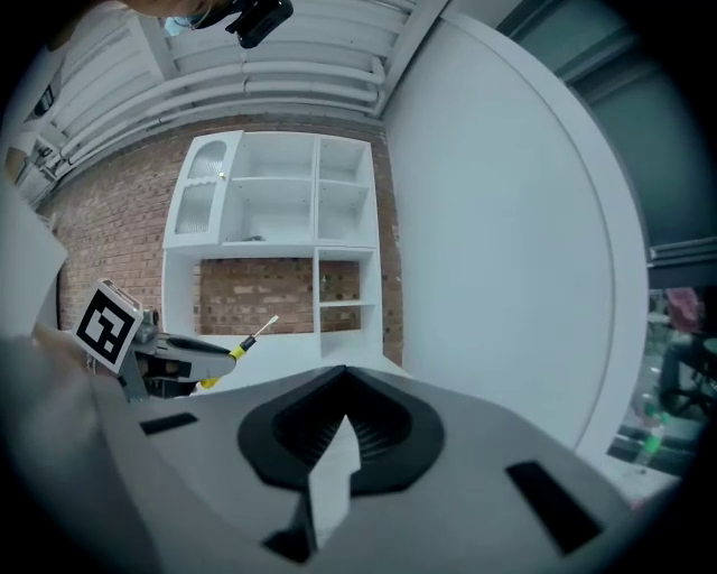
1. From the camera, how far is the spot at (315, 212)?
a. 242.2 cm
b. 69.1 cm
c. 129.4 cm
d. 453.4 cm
b
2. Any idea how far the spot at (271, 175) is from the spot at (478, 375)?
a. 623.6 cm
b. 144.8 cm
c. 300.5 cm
b
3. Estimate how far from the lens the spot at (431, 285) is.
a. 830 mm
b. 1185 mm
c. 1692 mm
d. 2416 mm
a
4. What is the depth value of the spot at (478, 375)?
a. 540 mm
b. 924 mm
a
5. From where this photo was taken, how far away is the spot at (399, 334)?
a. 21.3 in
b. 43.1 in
b
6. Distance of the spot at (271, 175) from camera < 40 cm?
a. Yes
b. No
b
